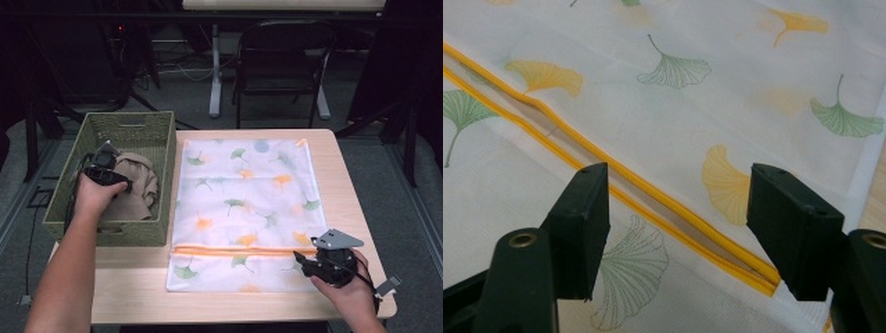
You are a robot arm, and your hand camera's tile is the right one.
**Estimate how far from the lens the spot at (449, 151) is. I need it in cm. Leave out the unit.**
16.2

**what is distance of the orange zipper at (569, 148) to the camera
I need it in cm. Leave out the unit.**
17.4

**Can you tell how far the spot at (788, 78) is from the camera (cm)? Leave out the unit.**
23.1

**camera to the spot at (713, 222) longer than camera to the spot at (796, 125)?**
no

**Of the spot at (576, 135) and the spot at (587, 181), which lies nearer to the camera?**
spot at (587, 181)

**Say how far the orange zipper at (569, 148) is from the spot at (576, 135). I need it in cm. Leave out the unit.**
0.9

**From the camera's point of view, is the spot at (635, 142) more than 12 cm away?**
yes

**What is the direct line distance between the spot at (449, 151) and the spot at (788, 78) (cm)? Leave out the unit.**
23.2

